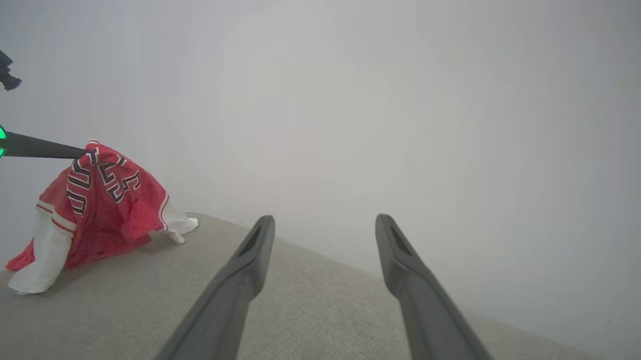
(1) Order the spot at pixel (226, 87) and the spot at pixel (318, 36) by distance to the camera: which is closest?
Options: the spot at pixel (318, 36) | the spot at pixel (226, 87)
Solution: the spot at pixel (318, 36)
(2) Let me know whether the spot at pixel (450, 73) is farther from the camera than 200 millimeters.
Options: No | Yes
Solution: Yes
(3) depth from camera for the spot at pixel (218, 111)
Options: 881 millimeters | 626 millimeters | 445 millimeters
Solution: 626 millimeters
(4) What's the distance from my viewpoint to the spot at pixel (136, 296)?
Options: 314 millimeters | 177 millimeters
Solution: 314 millimeters
(5) ok so the spot at pixel (579, 173) and the spot at pixel (85, 98), which one is further away from the camera in this shot
Options: the spot at pixel (85, 98) | the spot at pixel (579, 173)
Solution: the spot at pixel (85, 98)
